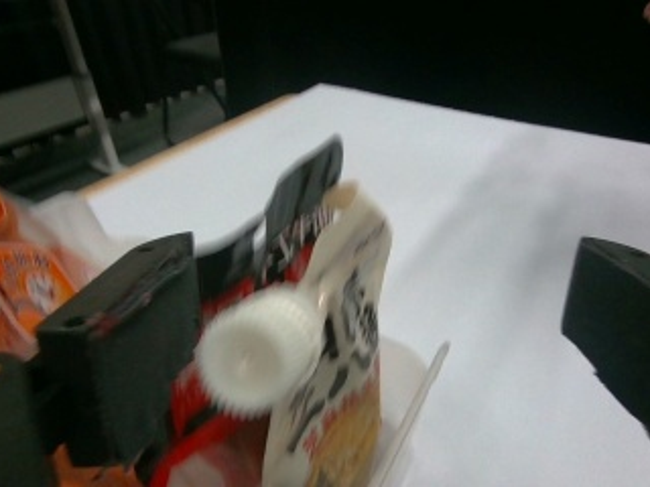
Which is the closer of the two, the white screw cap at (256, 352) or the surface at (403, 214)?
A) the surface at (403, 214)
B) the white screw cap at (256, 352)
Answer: B
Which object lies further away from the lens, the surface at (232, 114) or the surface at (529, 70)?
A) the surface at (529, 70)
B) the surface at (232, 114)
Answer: B
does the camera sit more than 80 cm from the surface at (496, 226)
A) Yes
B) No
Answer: B
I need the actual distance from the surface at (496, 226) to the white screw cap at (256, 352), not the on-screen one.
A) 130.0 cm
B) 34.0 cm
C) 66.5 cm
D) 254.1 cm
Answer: B
